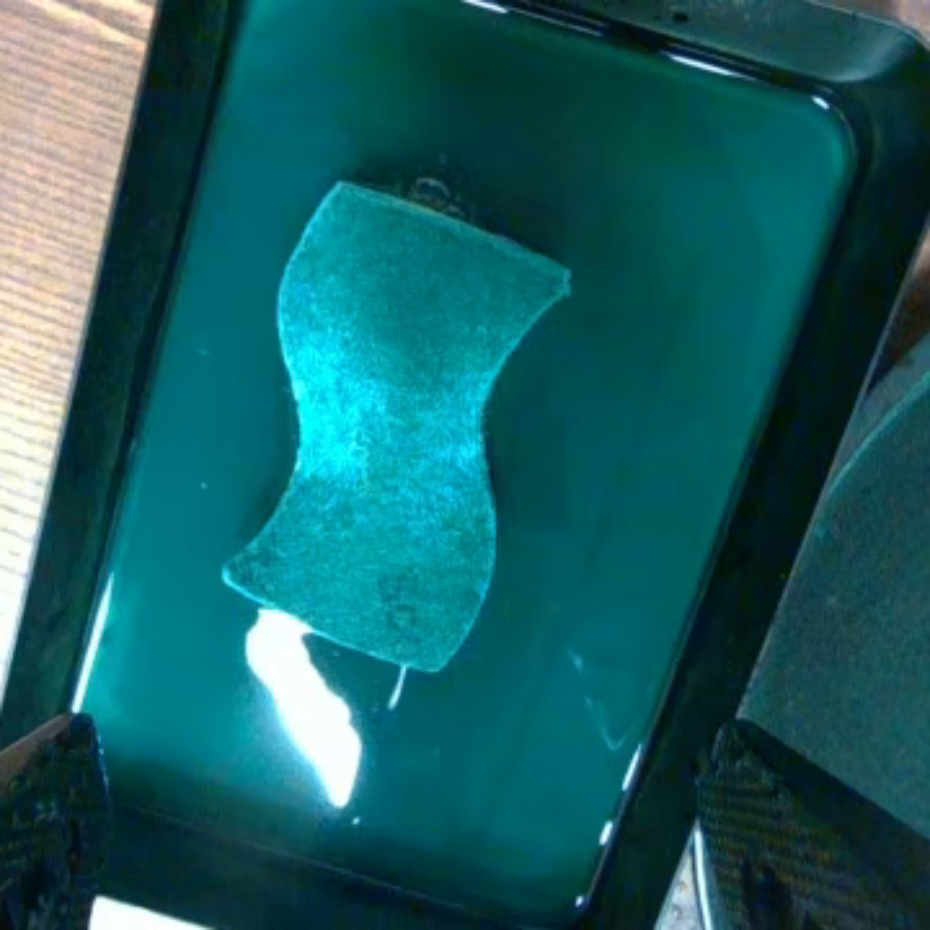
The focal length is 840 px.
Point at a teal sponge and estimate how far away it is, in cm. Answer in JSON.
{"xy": [393, 430], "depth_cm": 22.4}
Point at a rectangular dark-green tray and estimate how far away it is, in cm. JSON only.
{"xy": [786, 517], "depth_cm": 22.2}
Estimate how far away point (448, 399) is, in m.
0.222
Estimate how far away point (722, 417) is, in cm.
24.1
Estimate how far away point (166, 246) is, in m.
0.233
